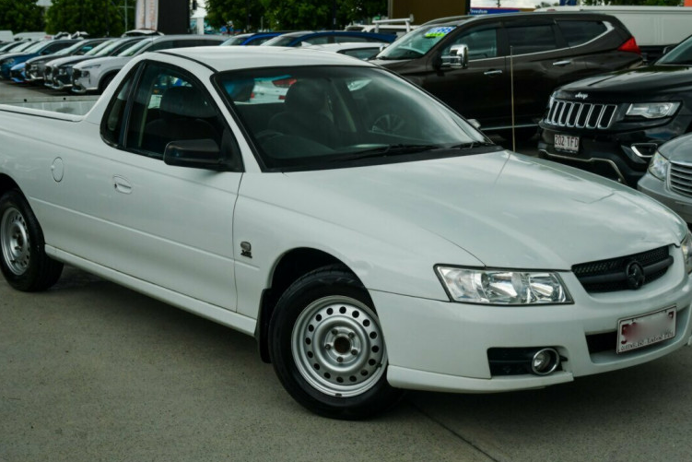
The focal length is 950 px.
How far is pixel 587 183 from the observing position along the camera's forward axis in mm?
4608

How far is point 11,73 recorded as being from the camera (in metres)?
33.2

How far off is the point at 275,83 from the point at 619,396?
2278 millimetres

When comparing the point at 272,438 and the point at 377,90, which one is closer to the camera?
the point at 272,438

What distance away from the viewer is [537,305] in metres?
3.61

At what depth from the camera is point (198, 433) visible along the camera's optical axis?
388 cm

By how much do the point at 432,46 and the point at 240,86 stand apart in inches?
322

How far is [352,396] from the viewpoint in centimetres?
398

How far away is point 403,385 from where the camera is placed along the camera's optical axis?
374 cm

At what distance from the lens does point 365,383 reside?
3967 millimetres

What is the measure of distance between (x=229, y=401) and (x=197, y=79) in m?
1.68

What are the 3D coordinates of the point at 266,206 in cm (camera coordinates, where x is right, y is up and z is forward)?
(-35, 11, 419)

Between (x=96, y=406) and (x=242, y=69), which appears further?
(x=242, y=69)

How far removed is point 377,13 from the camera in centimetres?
6555

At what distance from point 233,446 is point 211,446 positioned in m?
0.09

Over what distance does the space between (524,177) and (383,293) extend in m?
1.20

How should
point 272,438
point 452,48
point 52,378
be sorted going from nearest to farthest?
point 272,438 < point 52,378 < point 452,48

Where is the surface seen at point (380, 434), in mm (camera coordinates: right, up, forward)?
(140, -836, 3880)

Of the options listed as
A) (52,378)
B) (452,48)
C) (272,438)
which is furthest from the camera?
(452,48)

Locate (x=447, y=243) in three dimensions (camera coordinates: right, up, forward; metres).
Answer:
(0.39, -0.05, 3.65)

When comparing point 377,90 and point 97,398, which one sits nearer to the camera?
point 97,398

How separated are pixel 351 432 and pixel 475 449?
0.52m

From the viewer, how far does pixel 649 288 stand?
395 cm
